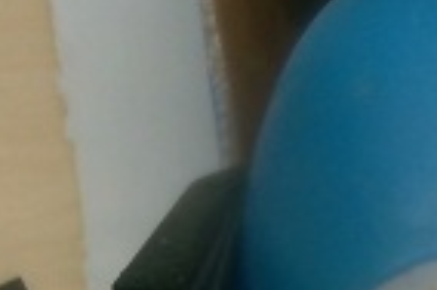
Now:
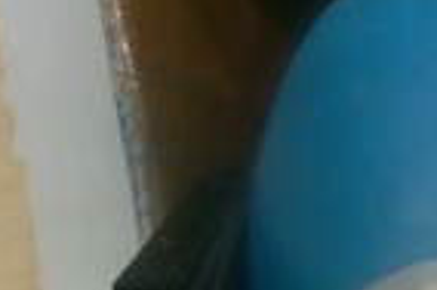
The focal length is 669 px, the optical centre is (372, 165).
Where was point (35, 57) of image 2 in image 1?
[87, 54]
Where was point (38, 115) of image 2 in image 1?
[88, 103]
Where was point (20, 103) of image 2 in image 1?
[72, 92]
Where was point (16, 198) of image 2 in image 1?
[64, 174]
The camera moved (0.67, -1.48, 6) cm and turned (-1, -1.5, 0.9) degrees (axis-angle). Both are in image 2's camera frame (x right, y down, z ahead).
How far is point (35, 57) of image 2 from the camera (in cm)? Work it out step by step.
Match in image 1: (87, 54)
Lens distortion: small
Corrected for the turn = (87, 54) rotated by (1, 1.5, -0.9) degrees = (105, 48)
Disparity in x = 105 - 35 = 70 px
Pixels from centre = 105 - 372 = -267 px
Depth = (focal length × move right - pixels from centre × move ahead) / disparity = (669 × 0.67 - (-267) × 6) / 70 = (448.23 - (-1602)) / 70 = 2050.23 / 70 = 29.3 cm
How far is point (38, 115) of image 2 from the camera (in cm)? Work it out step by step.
Match in image 1: (88, 103)
Lens distortion: small
Corrected for the turn = (88, 103) rotated by (1, 1.5, -0.9) degrees = (107, 96)
Disparity in x = 107 - 38 = 69 px
Pixels from centre = 107 - 372 = -265 px
Depth = (focal length × move right - pixels from centre × move ahead) / disparity = (669 × 0.67 - (-265) × 6) / 69 = (448.23 - (-1590)) / 69 = 2038.23 / 69 = 29.5 cm
